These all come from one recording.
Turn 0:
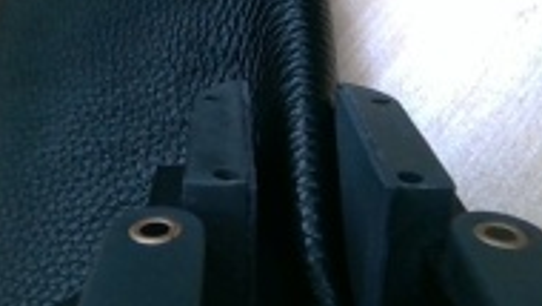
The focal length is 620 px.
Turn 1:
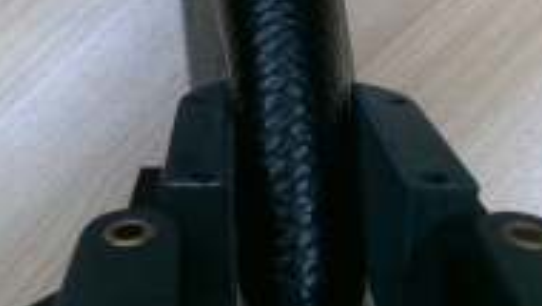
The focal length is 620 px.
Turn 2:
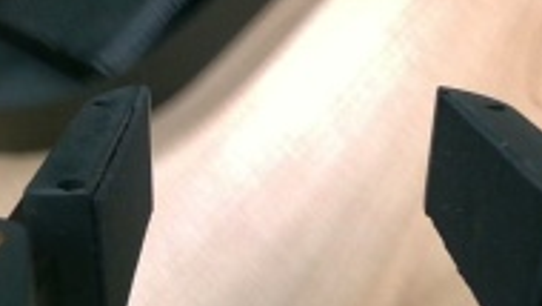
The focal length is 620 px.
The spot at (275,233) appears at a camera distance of 0.18m.
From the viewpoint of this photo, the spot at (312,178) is 0.19m away.
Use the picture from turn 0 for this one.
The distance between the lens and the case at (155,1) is 0.14m.
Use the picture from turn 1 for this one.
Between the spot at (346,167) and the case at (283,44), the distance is 0.02m.
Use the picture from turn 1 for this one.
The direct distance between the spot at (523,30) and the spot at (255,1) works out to 0.11m.
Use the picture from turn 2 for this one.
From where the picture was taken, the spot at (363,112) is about 0.20m away.
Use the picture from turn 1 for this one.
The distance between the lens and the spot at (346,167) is 0.10m.
